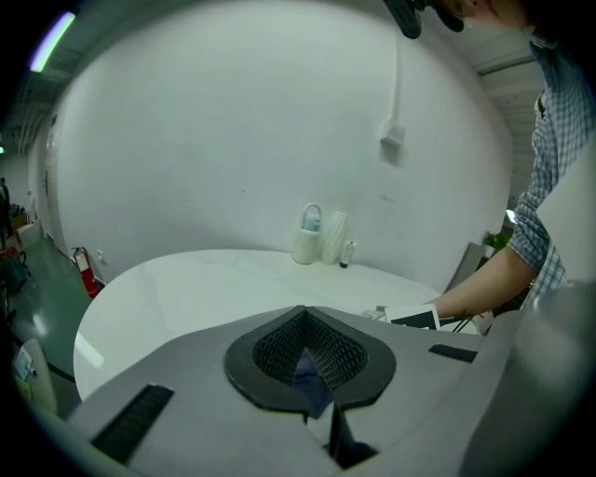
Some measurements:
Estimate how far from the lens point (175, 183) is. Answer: Roughly 44.6 centimetres from the viewpoint.
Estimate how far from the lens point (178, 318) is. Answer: Roughly 20.5 centimetres from the viewpoint.
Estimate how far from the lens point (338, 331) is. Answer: Roughly 7.1 centimetres from the viewpoint.
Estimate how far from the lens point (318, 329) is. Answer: Roughly 8.4 centimetres from the viewpoint.
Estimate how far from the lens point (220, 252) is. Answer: Roughly 46.5 centimetres from the viewpoint.
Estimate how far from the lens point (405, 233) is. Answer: Roughly 60.4 centimetres from the viewpoint.
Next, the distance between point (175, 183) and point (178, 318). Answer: The distance is about 53.2 centimetres.
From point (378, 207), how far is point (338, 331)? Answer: About 60.0 centimetres, straight-line.
